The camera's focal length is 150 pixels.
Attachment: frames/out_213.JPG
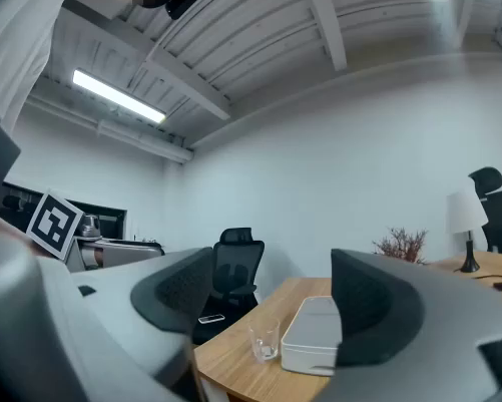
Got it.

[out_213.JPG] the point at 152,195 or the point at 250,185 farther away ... the point at 152,195
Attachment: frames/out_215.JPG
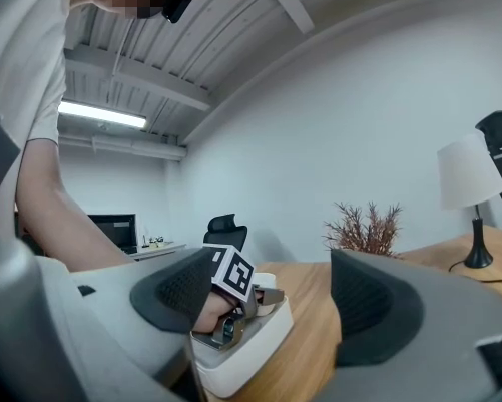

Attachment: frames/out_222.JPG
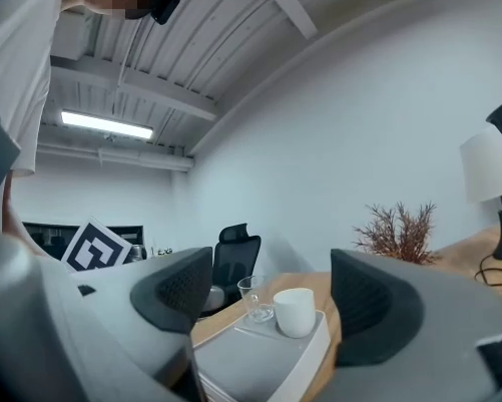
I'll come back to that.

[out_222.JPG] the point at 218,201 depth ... 2.19 meters
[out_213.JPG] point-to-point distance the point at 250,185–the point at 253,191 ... 0.07 meters
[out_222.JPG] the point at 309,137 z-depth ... 1.16 meters
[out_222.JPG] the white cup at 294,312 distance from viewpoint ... 0.23 meters
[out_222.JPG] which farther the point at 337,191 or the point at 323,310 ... the point at 337,191
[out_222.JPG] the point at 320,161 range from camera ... 1.11 meters
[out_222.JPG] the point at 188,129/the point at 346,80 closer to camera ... the point at 346,80
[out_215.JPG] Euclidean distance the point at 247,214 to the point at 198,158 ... 1.37 meters
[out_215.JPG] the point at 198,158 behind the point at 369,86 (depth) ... 1.68 meters
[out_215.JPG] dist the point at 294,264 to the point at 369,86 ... 1.35 meters
